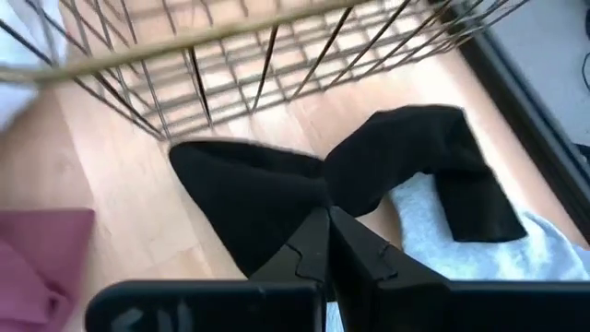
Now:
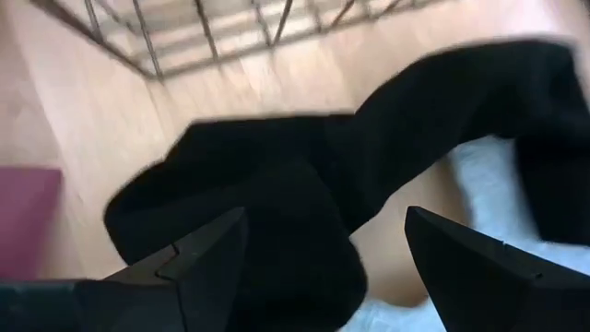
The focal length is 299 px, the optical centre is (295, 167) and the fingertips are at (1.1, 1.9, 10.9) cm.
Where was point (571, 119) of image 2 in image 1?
[466, 154]
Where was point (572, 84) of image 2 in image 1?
[465, 131]
